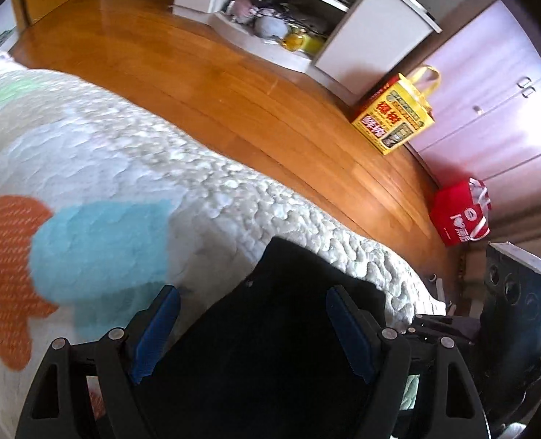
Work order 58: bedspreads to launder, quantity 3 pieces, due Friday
The yellow bag at x=395, y=117 is how far from the camera? A rough figure will do. Say it as you would aloud.
eight hundred five millimetres

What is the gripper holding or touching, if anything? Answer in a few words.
Black fabric

If you measured from the camera, how much farther would the white quilted bedspread at x=126, y=150 be than the spot at x=100, y=240? A rough figure will do. Say it as you would aloud.
thirty millimetres

Guess how far point x=296, y=346 is from the lens. A rough figure will do. Say it as you would aloud.
one hundred nineteen millimetres

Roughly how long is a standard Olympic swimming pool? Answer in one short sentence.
An Olympic swimming pool is 50 metres long.

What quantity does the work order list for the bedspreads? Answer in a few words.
3 pieces

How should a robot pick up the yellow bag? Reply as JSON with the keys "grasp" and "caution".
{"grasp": "by the handle at the top", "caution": "lift slowly and keep it upright so nothing falls out"}

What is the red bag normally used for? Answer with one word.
Carrying

